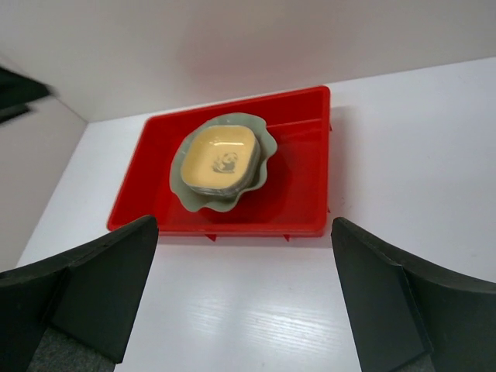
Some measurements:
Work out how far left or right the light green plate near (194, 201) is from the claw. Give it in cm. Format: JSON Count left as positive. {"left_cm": 11.1}
